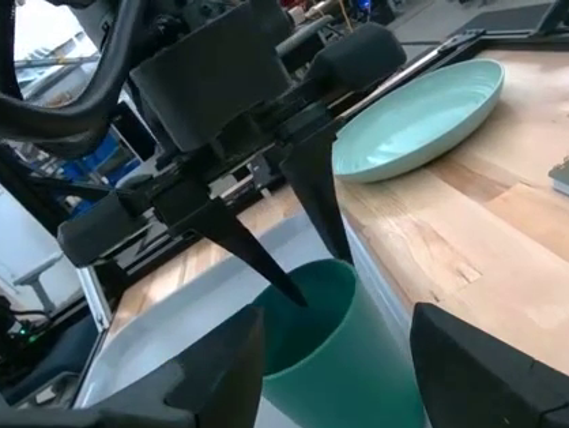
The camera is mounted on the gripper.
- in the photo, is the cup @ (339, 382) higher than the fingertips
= nope
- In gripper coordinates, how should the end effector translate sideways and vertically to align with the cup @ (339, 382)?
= 0.9 centimetres right and 7.8 centimetres down
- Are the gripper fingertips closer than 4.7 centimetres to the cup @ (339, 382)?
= nope
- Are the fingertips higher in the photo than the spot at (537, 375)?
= yep
